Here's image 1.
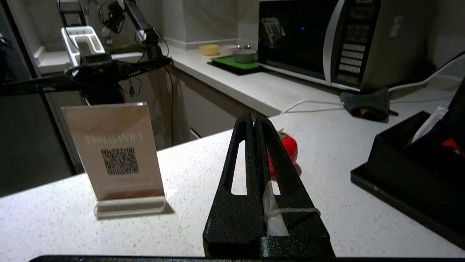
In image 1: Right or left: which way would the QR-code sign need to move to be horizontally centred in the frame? Right.
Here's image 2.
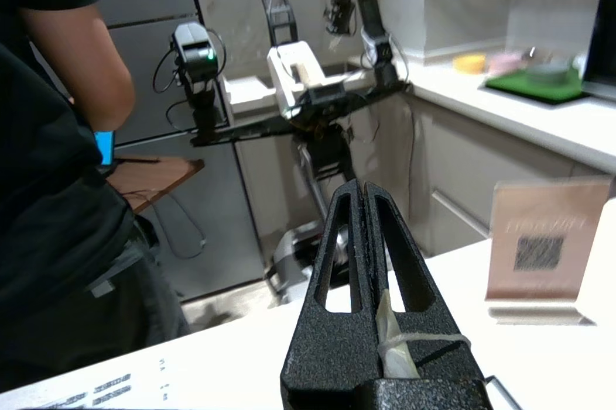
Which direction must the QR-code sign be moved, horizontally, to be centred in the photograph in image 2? Left.
